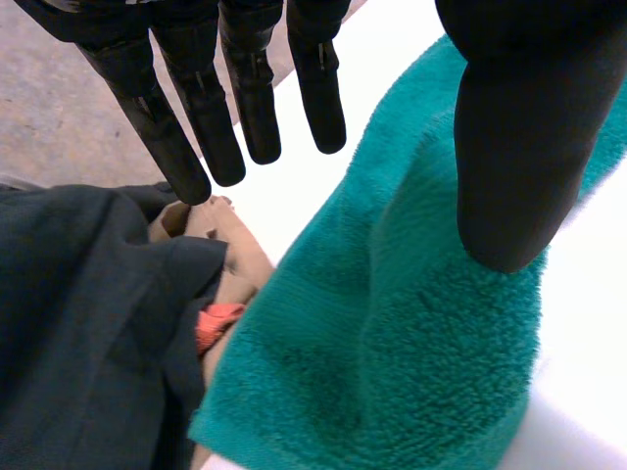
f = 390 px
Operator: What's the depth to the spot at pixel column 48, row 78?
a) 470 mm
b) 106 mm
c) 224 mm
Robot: a)
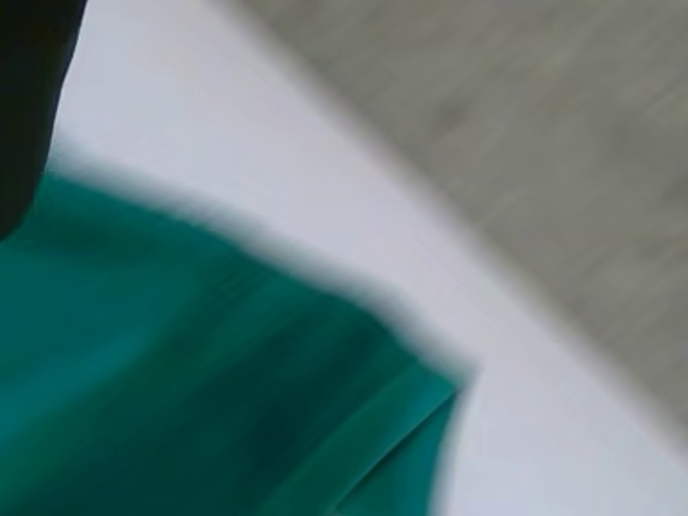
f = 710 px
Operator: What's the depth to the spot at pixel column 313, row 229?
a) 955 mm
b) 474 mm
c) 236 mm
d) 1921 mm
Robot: b)
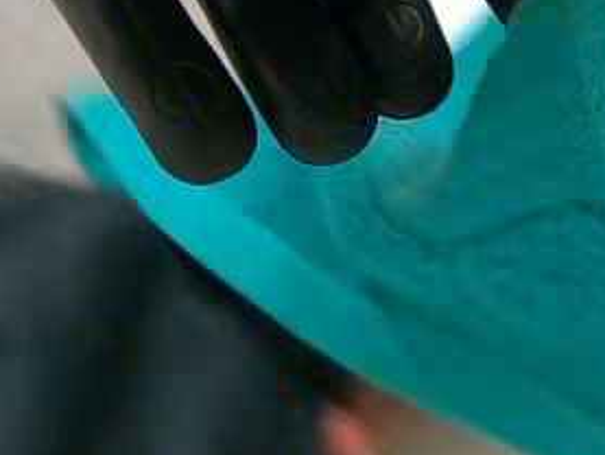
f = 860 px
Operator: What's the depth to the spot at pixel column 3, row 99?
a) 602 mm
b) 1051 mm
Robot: a)
